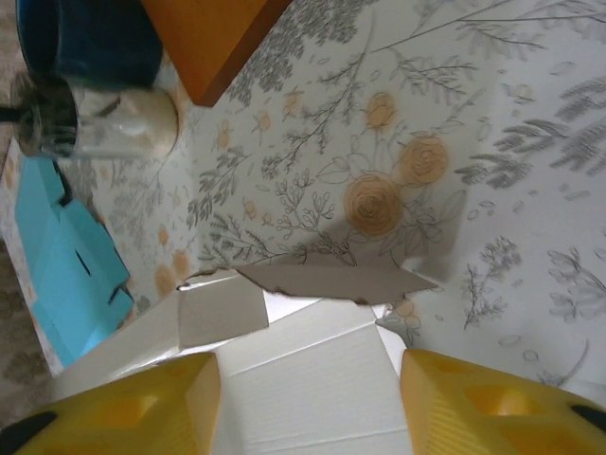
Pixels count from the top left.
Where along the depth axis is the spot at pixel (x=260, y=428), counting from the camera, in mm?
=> roughly 330 mm
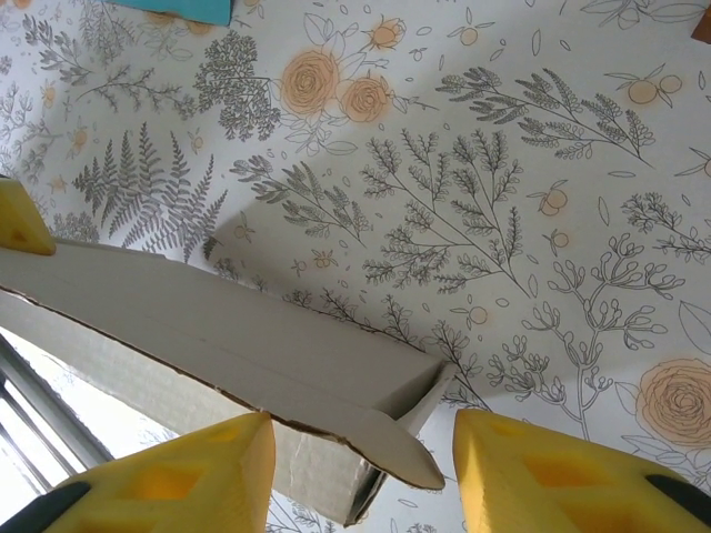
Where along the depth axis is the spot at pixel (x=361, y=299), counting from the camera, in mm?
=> roughly 252 mm
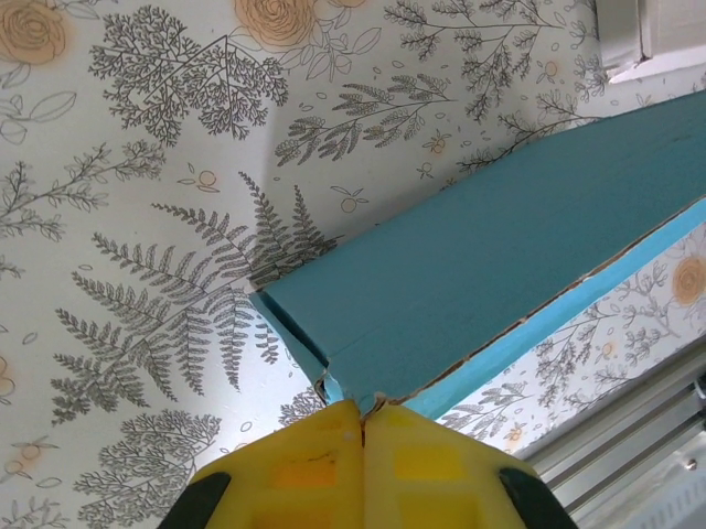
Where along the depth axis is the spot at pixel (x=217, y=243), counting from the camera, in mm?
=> roughly 213 mm
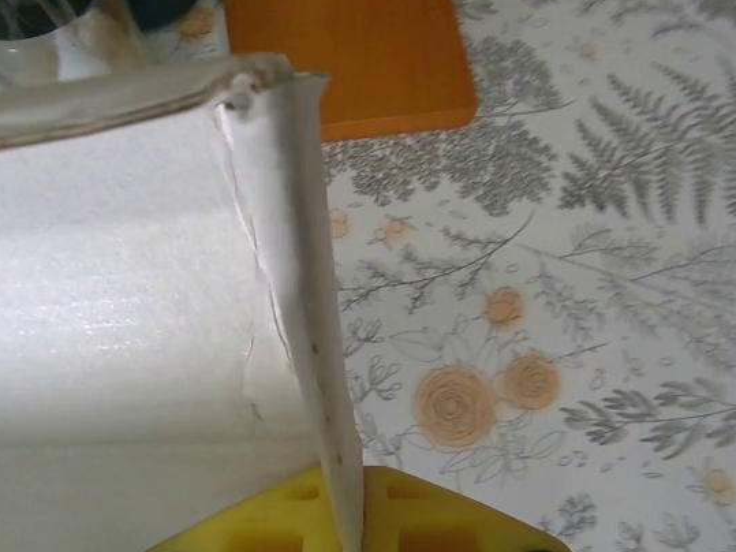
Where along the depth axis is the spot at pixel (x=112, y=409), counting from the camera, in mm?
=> roughly 116 mm
